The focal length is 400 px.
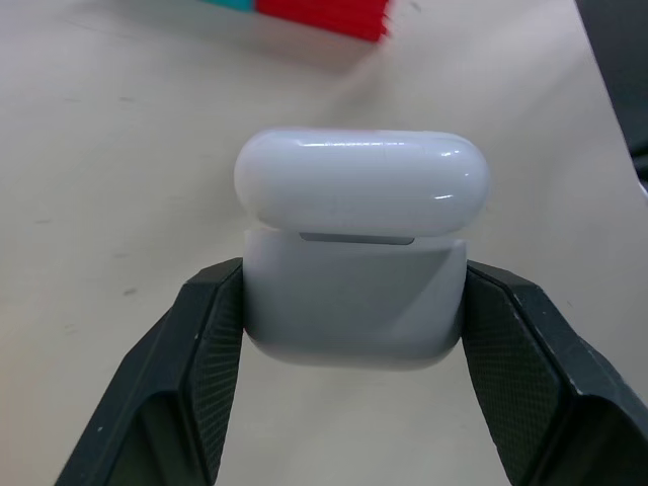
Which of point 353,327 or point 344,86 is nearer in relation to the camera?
point 353,327

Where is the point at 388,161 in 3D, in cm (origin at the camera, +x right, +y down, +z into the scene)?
(1.3, -1.6, 7.4)

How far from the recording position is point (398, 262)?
8.4cm

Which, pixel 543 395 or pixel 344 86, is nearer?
pixel 543 395

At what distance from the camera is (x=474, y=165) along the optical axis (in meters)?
0.075

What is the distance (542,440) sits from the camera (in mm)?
61

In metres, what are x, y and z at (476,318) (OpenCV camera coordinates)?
(0.033, 0.015, 0.084)

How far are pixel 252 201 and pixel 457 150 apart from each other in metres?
0.040

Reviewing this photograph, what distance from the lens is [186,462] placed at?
0.063 meters

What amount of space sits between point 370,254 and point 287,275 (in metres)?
0.018

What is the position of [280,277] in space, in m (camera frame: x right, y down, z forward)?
(-0.008, 0.007, 0.084)

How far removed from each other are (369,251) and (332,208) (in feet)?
0.048

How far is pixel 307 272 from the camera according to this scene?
84 millimetres

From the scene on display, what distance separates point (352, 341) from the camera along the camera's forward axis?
8.5 cm

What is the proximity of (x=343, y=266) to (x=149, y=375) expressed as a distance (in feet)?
0.137

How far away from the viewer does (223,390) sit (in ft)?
0.242

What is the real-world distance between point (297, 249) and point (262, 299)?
13 mm

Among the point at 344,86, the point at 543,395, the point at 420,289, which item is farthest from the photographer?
the point at 344,86

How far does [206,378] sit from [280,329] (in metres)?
0.023

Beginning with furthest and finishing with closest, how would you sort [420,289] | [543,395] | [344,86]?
1. [344,86]
2. [420,289]
3. [543,395]

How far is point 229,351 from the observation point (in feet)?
0.258

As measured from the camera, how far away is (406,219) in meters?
0.075

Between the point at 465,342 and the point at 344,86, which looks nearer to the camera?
the point at 465,342
